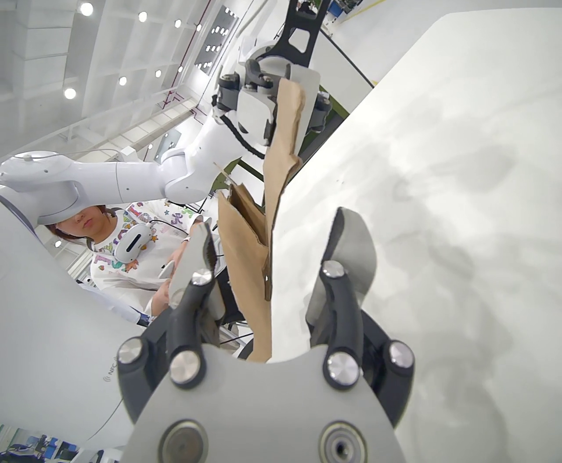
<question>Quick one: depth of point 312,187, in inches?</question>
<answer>19.6 inches</answer>
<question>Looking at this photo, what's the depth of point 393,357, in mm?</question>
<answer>62 millimeters</answer>
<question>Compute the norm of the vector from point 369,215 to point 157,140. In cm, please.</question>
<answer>663.4 centimeters</answer>
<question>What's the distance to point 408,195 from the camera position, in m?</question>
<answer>0.257 meters</answer>
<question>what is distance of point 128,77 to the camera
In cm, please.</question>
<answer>452.4 centimeters</answer>
